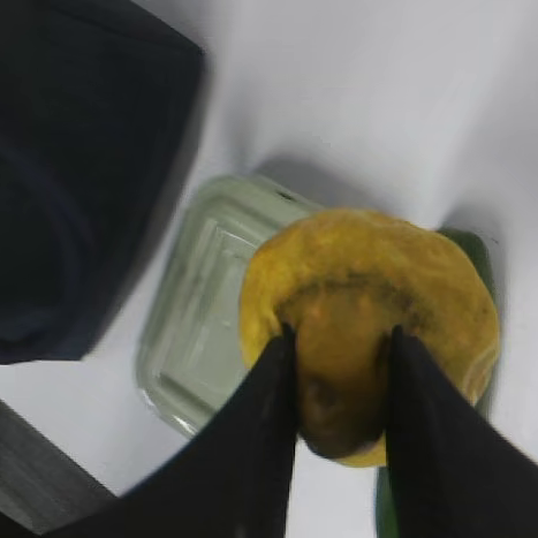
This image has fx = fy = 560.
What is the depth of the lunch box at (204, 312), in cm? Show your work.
Physical size ≈ 14.4 cm
Opposite edges: (158, 414), (267, 179)
Size in the image = √((267 − 158)² + (414 − 179)²) = 259 px
Depth = focal length × physical size ÷ size in the image = 560 × 14.4 ÷ 259 = 31.1 cm
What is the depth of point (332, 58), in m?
0.330
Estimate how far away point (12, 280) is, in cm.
28.2
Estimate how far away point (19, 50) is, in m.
0.253
